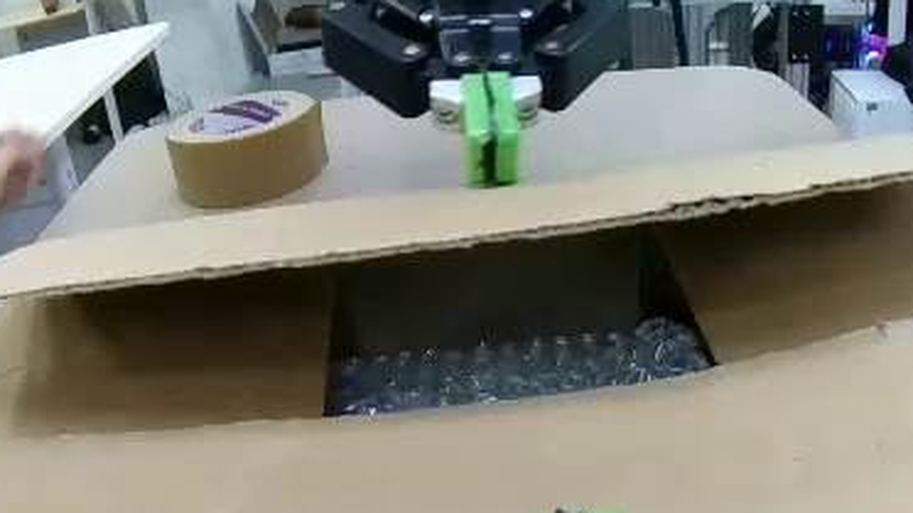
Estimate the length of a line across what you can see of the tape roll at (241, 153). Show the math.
Real span ≈ 10.9 cm
Opposite edges: (175, 168), (323, 132)
Apparent span = √((323 - 175)² + (168 - 132)²) = 152 px
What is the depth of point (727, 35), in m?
2.245
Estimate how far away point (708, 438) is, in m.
0.203
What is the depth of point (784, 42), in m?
2.040
